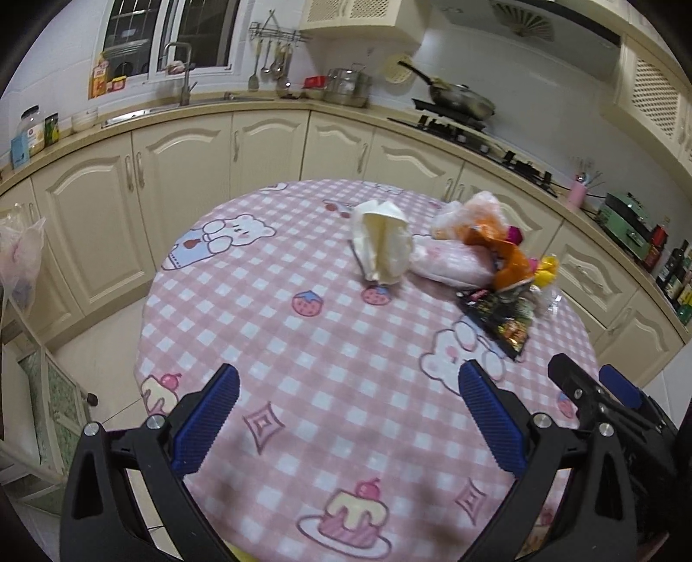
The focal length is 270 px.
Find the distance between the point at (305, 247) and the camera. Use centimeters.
About 28.0 cm.
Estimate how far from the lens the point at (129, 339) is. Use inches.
About 31.7 in.
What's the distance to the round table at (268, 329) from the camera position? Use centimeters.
About 19.4 cm.
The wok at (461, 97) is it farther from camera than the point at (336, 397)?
Yes.
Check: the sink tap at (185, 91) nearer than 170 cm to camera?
Yes.
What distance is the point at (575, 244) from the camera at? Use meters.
About 0.643 m.
